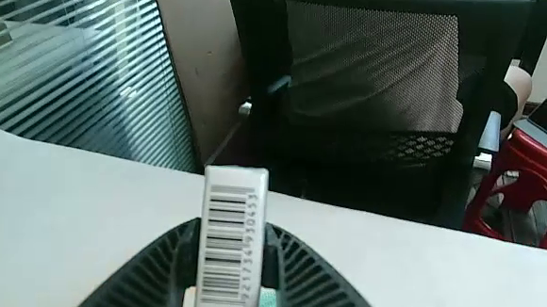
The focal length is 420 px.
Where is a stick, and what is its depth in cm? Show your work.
Location: (227, 257)
Edges: (196, 280), (260, 285)
Size in the image = sqrt((260 - 196)^2 + (285 - 280)^2) = 64 px
Actual size: about 1.8 cm
Depth = focal length * actual size / size in the image = 420 * 1.8 / 64 = 11.8 cm
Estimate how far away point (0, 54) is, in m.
0.893
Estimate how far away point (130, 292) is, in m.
0.095
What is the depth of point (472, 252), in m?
0.514
